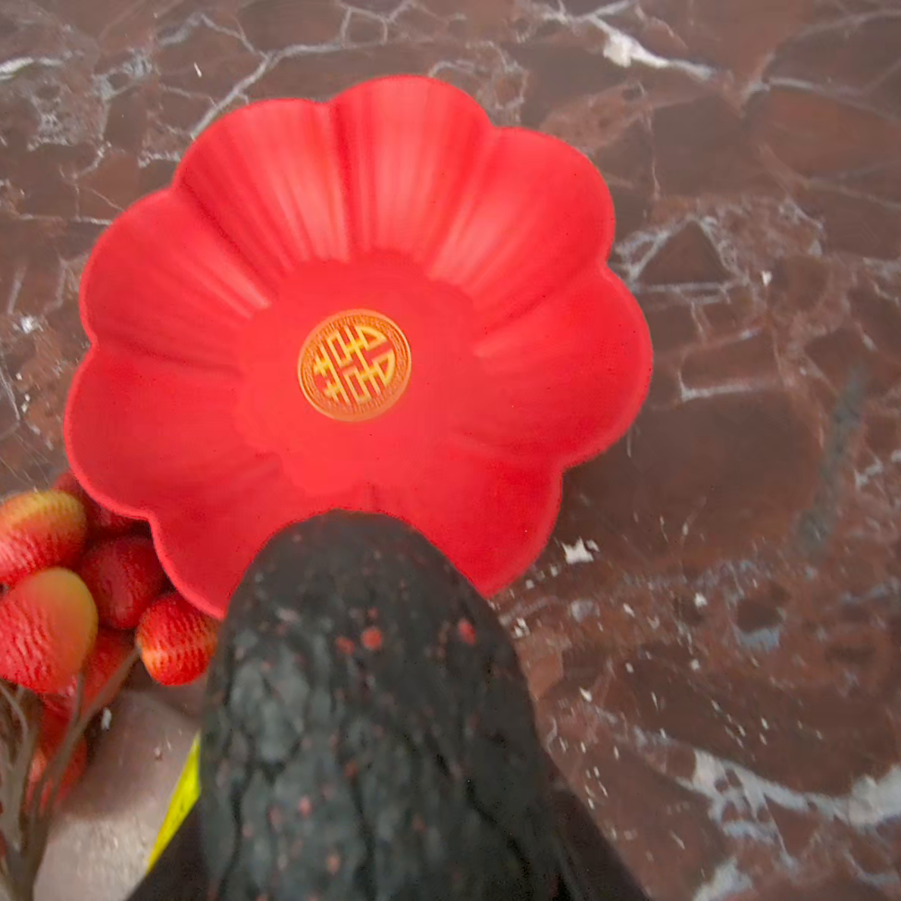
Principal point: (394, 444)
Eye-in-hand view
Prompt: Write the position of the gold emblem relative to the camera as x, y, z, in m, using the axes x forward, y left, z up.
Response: [0.272, 0.013, 0.054]

